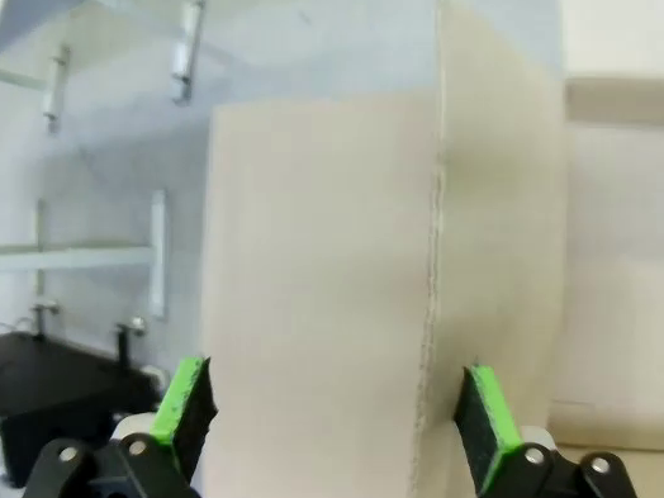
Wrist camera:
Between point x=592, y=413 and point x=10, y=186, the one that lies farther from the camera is point x=10, y=186.
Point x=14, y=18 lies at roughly 7.5 feet from the camera.
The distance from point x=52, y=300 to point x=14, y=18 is 6.5 feet.
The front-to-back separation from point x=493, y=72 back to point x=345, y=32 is 3.8 feet.
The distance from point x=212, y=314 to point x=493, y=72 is 1.2 feet.
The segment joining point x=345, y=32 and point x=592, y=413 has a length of 4.2 feet.
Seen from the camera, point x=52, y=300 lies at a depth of 6.4 feet.
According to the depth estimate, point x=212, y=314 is 1.5 feet from the camera.
